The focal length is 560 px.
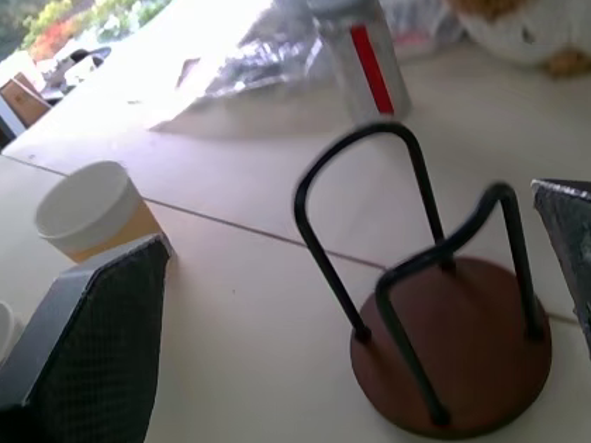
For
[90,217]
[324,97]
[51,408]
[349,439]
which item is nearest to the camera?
[51,408]

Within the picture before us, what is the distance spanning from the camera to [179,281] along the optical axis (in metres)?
0.378

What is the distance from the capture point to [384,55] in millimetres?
402

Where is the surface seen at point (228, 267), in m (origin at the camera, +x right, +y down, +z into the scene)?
(-0.045, 0.031, 0.375)

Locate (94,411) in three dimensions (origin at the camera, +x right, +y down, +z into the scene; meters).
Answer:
(-0.025, 0.024, 0.071)

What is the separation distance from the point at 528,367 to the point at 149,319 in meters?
0.210

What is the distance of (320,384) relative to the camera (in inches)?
11.36

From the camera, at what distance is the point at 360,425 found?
26.5 cm

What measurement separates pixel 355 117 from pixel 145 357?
381 mm

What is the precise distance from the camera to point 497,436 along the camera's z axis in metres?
0.241

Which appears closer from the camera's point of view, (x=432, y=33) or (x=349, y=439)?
(x=349, y=439)

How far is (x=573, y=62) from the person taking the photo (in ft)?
1.209

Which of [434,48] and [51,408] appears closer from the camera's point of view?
[51,408]

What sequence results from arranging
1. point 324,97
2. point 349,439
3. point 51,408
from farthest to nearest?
point 324,97 → point 349,439 → point 51,408

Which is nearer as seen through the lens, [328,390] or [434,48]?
[328,390]

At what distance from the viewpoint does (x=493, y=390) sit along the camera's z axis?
0.814ft

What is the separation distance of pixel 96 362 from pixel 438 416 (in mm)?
203

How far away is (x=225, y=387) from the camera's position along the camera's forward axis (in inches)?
12.10

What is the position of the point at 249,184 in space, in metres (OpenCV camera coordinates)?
(-0.036, -0.029, 0.440)

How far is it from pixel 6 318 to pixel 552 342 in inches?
11.71

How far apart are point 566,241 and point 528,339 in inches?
7.33

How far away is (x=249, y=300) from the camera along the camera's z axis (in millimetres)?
349

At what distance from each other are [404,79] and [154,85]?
1.060 ft
